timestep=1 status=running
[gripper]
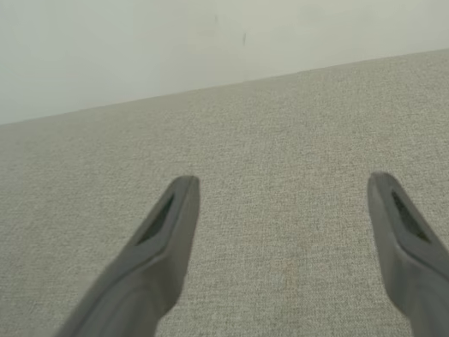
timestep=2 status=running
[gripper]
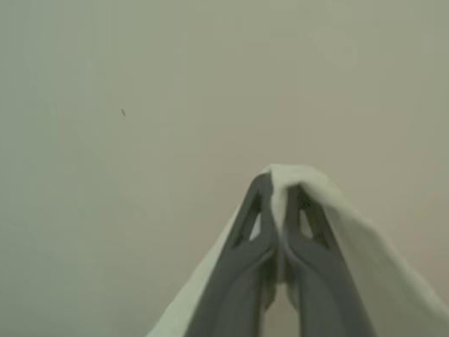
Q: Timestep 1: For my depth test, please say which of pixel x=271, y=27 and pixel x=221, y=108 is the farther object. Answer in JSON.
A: {"answer": "pixel x=271, y=27"}
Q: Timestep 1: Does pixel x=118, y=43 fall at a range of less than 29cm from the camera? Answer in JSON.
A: {"answer": false}
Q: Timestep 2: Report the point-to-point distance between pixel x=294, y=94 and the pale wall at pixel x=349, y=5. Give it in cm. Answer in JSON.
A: {"answer_cm": 8.6}
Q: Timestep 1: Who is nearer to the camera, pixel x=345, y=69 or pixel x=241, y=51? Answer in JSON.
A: {"answer": "pixel x=345, y=69"}
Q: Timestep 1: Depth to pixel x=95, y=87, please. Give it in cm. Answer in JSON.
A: {"answer_cm": 74.7}
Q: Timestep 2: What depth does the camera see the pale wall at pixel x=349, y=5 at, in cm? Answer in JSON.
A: {"answer_cm": 32.4}
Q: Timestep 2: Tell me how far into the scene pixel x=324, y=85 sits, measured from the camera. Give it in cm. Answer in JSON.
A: {"answer_cm": 35.3}
